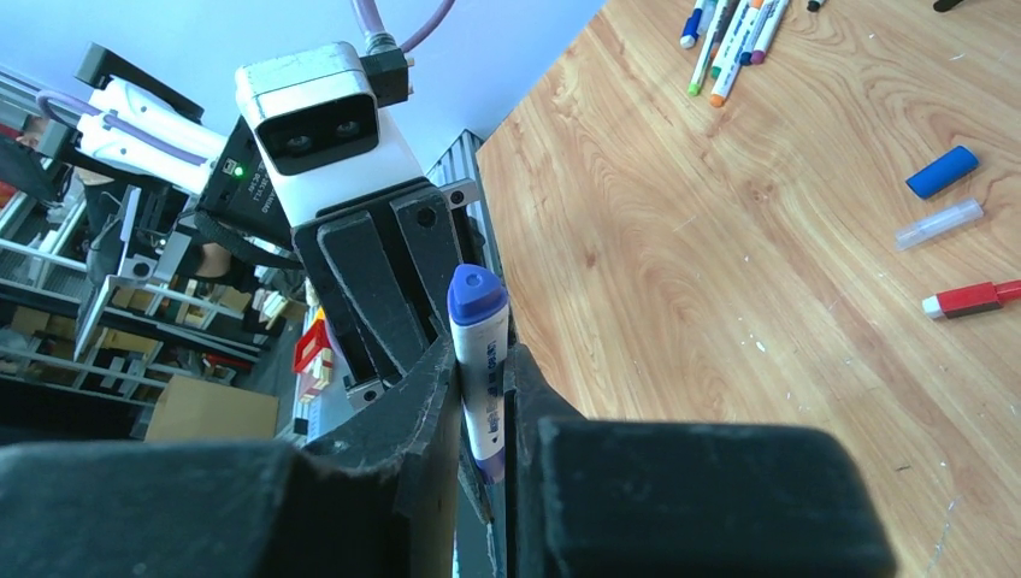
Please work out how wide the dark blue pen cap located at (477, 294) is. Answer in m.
0.012
